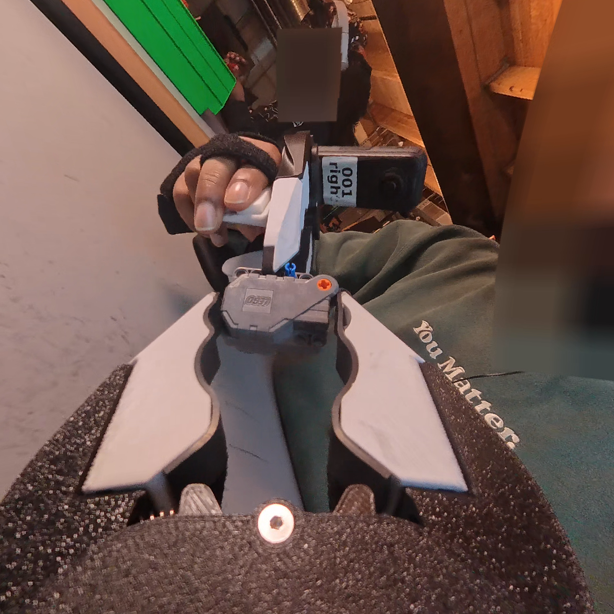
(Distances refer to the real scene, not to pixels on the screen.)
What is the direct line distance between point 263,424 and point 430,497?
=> roughly 22.2 centimetres
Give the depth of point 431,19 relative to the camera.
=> roughly 357.3 centimetres
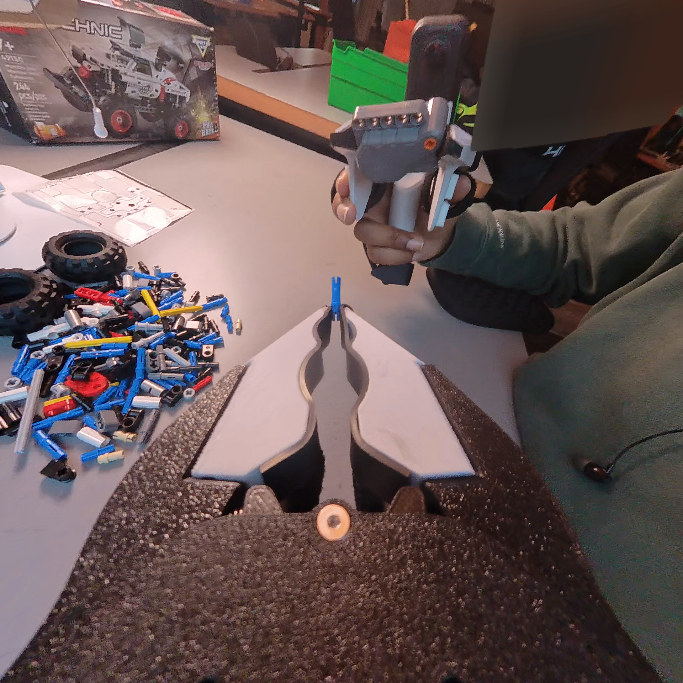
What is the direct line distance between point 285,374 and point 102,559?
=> roughly 5.6 centimetres
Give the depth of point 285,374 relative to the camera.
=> roughly 9.3 centimetres
